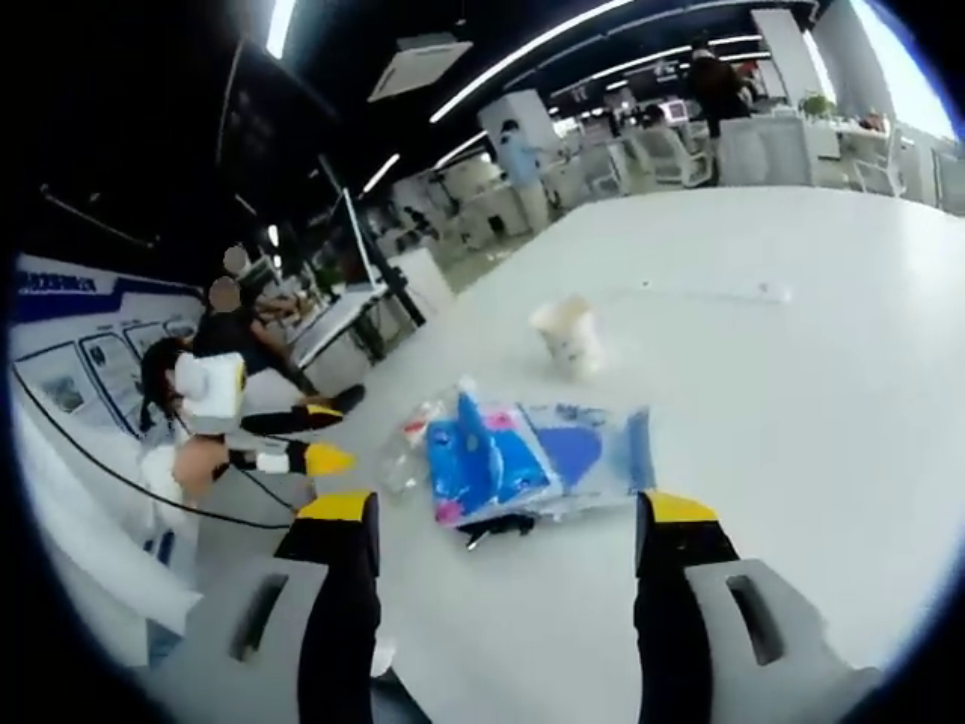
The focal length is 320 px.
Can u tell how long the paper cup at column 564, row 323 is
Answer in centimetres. 9.6
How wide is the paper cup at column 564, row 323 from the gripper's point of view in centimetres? 6.2
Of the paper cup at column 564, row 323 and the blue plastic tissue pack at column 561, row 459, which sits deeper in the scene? paper cup
